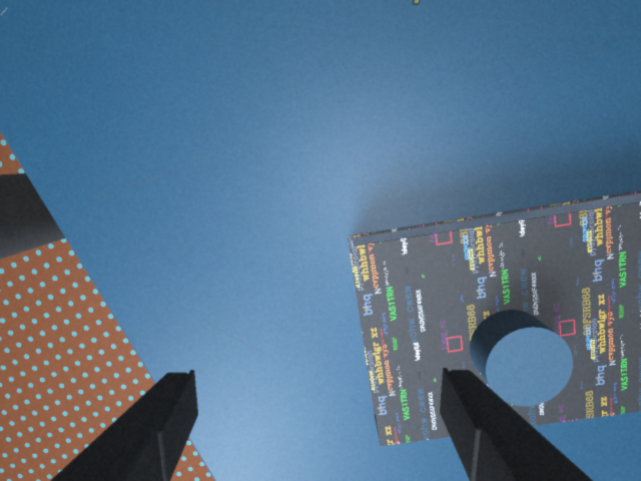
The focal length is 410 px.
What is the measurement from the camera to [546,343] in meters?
0.204

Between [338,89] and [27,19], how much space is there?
0.174 meters

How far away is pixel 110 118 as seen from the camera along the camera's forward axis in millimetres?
236

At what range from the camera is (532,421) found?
0.239m

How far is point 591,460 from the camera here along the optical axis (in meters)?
0.278

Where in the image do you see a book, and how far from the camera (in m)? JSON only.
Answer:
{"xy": [487, 278], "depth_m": 0.222}

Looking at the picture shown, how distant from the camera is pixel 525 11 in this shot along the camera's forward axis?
22.3 centimetres

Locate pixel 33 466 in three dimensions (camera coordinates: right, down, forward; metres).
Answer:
(-0.875, 0.689, 1.262)

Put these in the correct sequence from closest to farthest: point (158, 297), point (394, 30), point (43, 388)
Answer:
point (394, 30), point (158, 297), point (43, 388)

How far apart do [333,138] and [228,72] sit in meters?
0.068

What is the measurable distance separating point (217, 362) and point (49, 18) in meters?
0.219

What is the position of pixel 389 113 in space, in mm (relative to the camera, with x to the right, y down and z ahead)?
(39, -72, 234)

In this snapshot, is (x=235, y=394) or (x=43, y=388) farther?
(x=43, y=388)

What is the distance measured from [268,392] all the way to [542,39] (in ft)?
0.865

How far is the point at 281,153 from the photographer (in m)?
0.239

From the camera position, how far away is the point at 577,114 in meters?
0.233

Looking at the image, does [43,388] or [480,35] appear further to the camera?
[43,388]

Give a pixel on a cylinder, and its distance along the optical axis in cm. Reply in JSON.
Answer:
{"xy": [521, 358], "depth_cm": 20.6}

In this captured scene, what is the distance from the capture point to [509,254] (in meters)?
0.219
